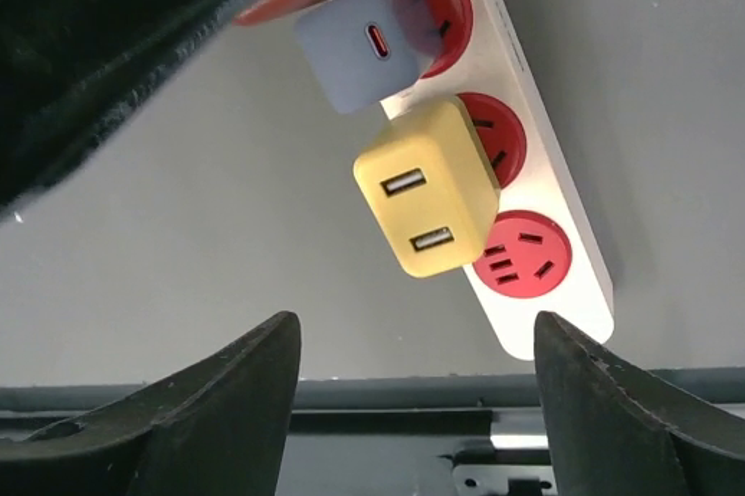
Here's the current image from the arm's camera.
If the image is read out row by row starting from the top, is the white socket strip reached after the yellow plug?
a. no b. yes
a
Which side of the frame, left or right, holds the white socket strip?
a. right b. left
a
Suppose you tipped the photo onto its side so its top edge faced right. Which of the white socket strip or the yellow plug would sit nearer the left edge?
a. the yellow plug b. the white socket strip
a
